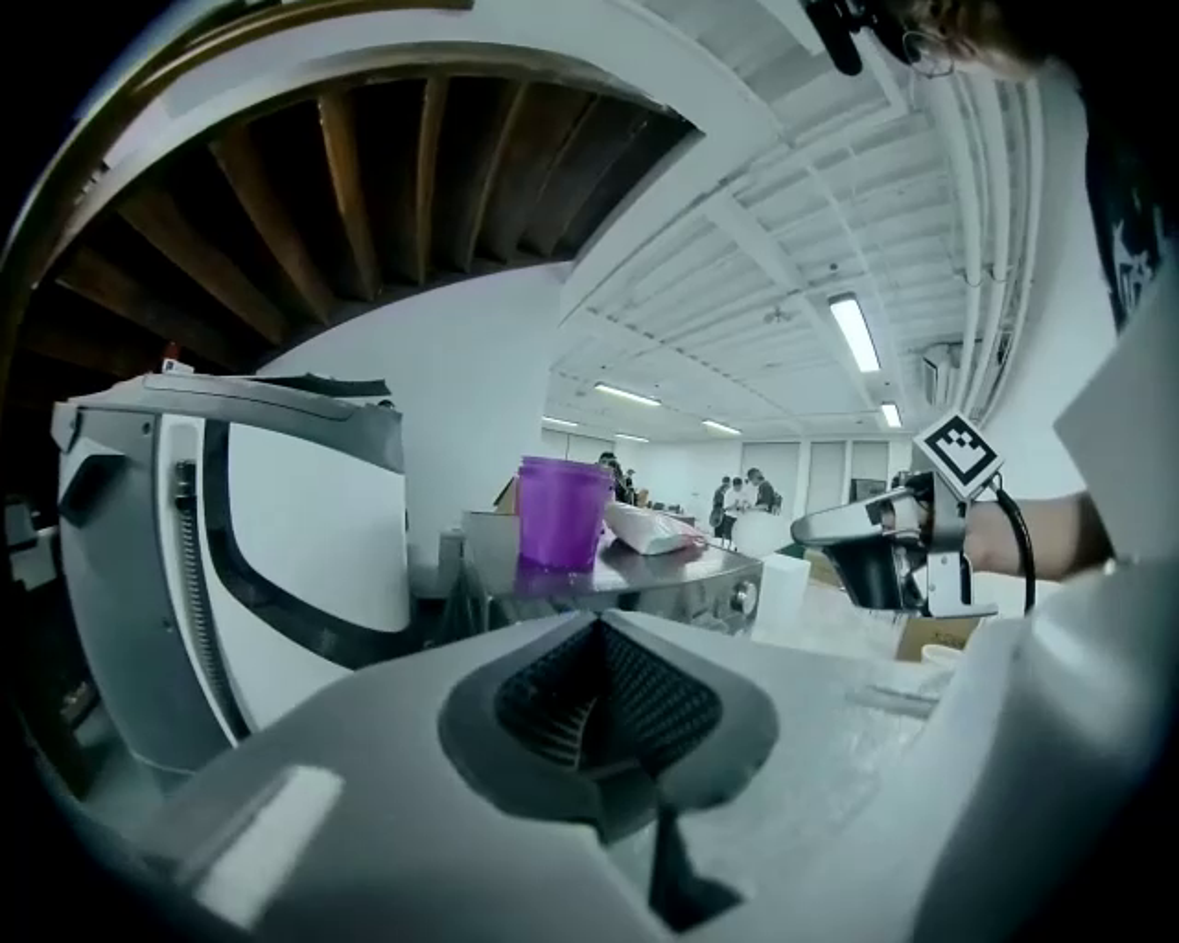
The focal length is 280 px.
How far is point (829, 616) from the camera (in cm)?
241.1
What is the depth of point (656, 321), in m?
2.490
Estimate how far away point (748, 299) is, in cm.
186.2
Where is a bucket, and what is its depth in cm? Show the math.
Location: (562, 496)
Endpoints: (521, 509), (601, 519)
Size in pixels = √((601 - 521)² + (519 - 509)²) = 81 px
Actual size ≈ 13.1 cm
Depth = focal length × actual size / size in pixels = 280 × 13.1 / 81 = 45.3 cm
